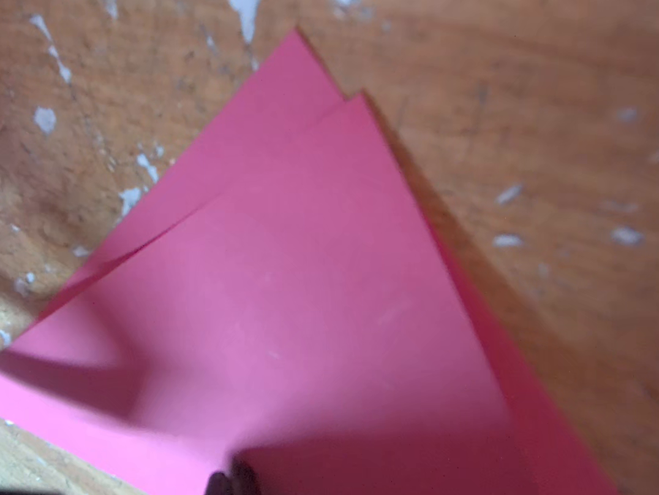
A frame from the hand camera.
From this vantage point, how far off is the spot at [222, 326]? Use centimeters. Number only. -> 7.9
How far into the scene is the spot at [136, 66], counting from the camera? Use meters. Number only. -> 0.071
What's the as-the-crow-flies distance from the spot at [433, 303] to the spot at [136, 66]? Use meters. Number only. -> 0.064
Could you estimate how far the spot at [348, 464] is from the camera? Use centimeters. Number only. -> 8.1
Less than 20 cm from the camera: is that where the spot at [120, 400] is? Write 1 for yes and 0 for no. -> 1
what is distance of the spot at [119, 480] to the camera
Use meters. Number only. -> 0.108
